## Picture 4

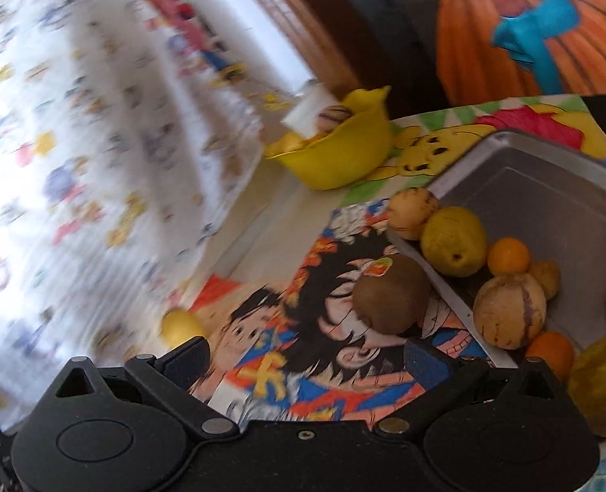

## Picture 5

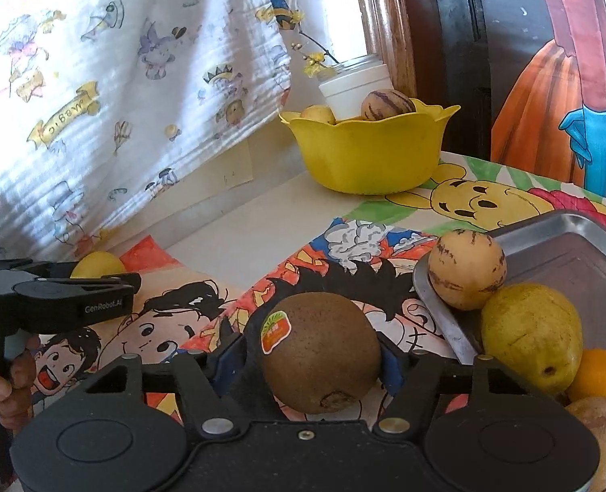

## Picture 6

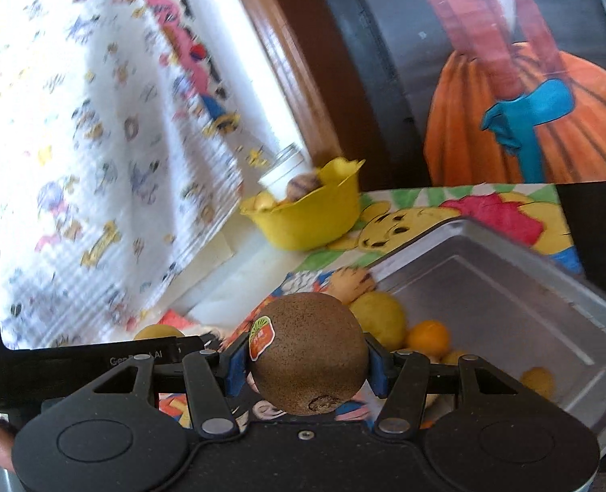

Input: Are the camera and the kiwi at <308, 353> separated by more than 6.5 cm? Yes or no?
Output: yes
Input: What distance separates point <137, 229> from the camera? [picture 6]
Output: 38.9 cm
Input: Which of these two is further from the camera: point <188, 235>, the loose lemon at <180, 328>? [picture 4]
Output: point <188, 235>
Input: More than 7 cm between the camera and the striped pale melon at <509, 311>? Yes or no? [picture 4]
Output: yes
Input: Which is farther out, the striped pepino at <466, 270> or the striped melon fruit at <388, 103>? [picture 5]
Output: the striped melon fruit
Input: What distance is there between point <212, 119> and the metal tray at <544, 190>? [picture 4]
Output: 43.8 cm
